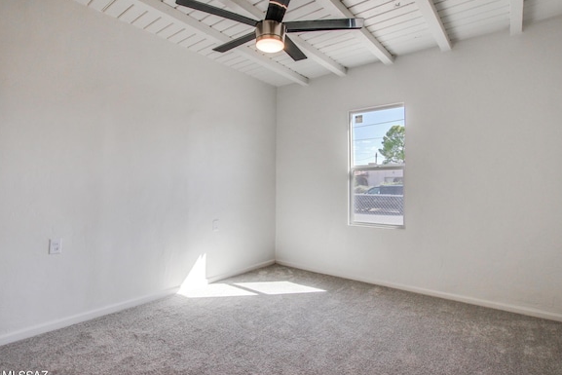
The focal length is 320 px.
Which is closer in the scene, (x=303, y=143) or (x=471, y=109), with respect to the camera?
(x=471, y=109)

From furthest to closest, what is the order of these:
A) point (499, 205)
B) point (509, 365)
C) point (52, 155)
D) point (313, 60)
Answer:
point (313, 60)
point (499, 205)
point (52, 155)
point (509, 365)

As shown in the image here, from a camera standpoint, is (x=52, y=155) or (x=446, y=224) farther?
(x=446, y=224)

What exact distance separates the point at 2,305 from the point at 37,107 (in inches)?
59.9

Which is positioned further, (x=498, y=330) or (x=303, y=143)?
(x=303, y=143)

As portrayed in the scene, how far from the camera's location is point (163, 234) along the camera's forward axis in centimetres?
333

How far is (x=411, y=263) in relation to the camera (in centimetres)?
362

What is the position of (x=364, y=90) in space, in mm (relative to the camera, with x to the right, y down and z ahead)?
(1042, -1216, 3964)

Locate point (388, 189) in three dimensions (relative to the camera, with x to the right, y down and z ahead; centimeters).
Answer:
(130, 2, 386)

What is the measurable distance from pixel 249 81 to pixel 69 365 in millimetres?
3672

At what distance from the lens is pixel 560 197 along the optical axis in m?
2.85

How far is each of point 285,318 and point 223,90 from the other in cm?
280

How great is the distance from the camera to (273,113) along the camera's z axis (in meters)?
4.80

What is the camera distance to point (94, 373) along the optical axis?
197 cm

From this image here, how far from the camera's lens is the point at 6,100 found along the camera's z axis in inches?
91.2

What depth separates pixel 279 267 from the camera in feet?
15.1

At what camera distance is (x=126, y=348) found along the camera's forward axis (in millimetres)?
2290

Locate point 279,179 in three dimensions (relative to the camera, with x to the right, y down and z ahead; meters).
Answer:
(-0.03, -0.12, 4.80)

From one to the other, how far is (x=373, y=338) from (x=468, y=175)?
6.34ft

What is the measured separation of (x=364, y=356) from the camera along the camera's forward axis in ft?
7.35

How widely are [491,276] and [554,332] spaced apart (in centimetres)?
64

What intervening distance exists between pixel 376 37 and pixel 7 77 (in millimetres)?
3252

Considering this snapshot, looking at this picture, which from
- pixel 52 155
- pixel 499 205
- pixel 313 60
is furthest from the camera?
pixel 313 60
